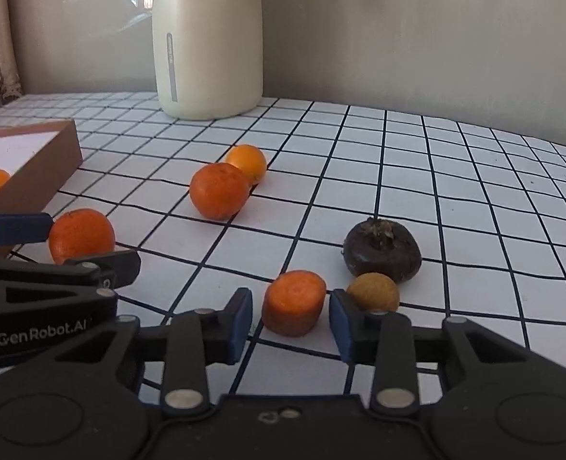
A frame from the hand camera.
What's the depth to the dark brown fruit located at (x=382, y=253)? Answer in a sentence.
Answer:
Its depth is about 0.183 metres.
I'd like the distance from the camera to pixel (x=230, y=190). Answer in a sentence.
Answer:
I'd say 0.228 metres.
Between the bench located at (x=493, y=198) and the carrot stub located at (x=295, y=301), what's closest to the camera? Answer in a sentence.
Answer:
It looks like the carrot stub is nearer.
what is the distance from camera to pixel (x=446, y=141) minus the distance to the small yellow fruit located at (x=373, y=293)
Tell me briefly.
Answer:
Roughly 0.198 metres farther from the camera.
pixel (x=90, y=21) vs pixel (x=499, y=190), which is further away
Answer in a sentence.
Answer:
That's pixel (x=90, y=21).
